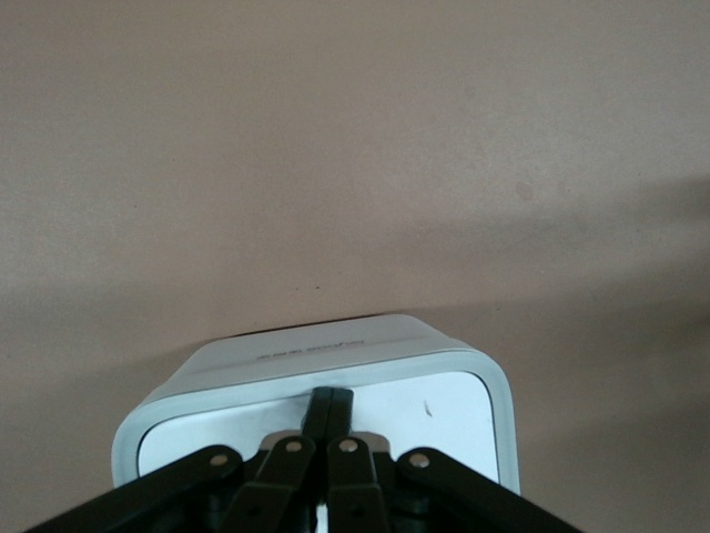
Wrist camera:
Q1. Quick one: depth of the closed white lid @ (444, 405)? Answer in a sentence.
A1. Its depth is about 6.3 inches.

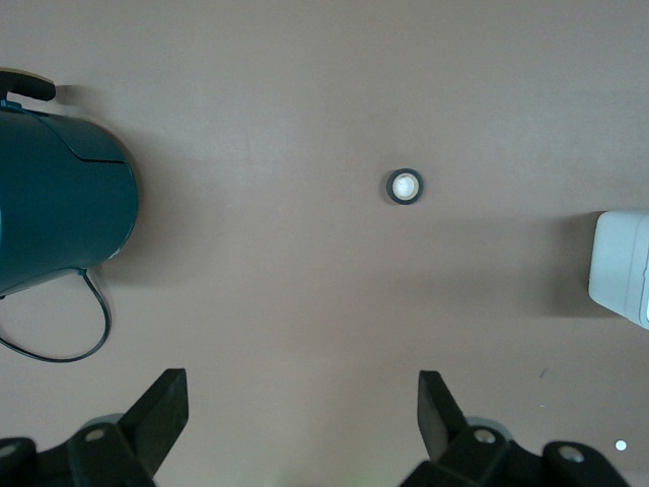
Q2. Quick one: depth of the dark teal drum @ (56, 198)? Answer in a sentence.
A2. Its depth is about 17.0 inches.

